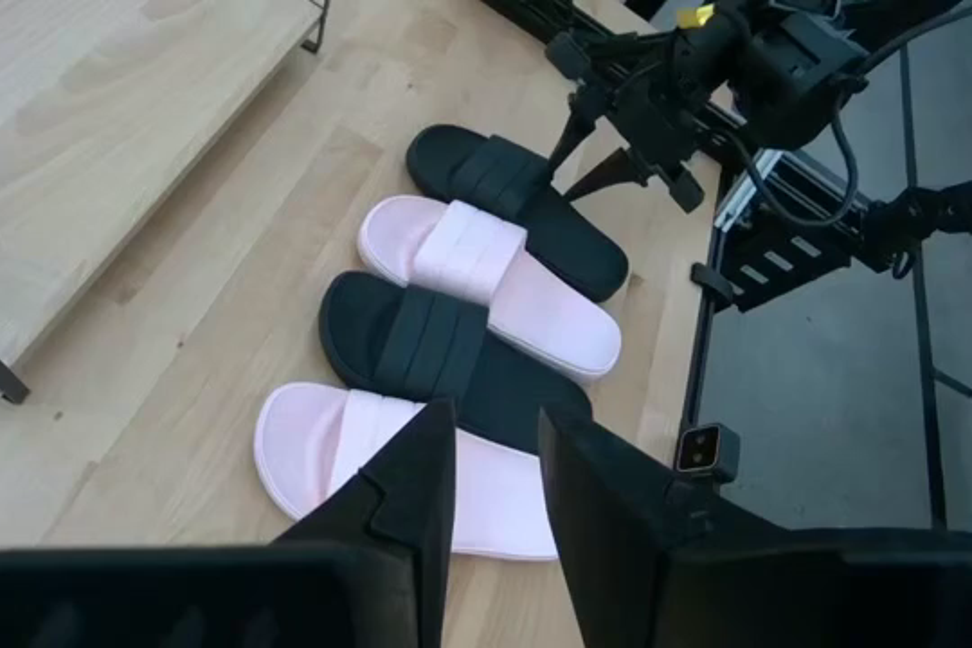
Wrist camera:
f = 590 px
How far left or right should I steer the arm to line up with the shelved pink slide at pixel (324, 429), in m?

Looks like 0.099 m to the left.

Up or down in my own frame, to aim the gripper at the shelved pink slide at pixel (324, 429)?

It's down.

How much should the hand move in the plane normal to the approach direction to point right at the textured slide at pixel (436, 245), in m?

Go 0.023 m to the left and 0.042 m down.

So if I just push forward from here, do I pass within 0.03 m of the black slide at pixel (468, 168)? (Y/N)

Y

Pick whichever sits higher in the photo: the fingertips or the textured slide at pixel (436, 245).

In the photo, the textured slide at pixel (436, 245) appears higher than the fingertips.

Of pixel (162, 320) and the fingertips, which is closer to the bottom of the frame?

The fingertips are closer to the bottom edge than pixel (162, 320).

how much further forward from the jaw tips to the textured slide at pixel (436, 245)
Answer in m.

Estimated 0.372 m.

